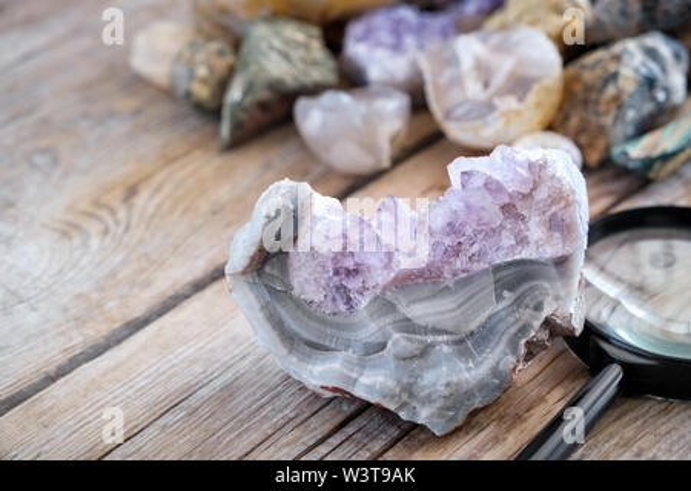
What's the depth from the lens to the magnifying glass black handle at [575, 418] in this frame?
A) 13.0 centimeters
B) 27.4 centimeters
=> B)
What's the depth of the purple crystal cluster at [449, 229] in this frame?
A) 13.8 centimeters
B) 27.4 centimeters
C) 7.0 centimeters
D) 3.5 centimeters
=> B)
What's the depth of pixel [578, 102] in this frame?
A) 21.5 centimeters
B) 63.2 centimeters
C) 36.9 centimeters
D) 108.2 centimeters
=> C)
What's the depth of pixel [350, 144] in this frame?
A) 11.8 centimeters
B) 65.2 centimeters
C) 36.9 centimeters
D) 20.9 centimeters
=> C)
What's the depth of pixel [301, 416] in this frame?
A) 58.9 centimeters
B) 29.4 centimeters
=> B)
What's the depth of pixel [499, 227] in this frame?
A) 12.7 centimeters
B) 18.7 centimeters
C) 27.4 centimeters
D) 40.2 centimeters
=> C)
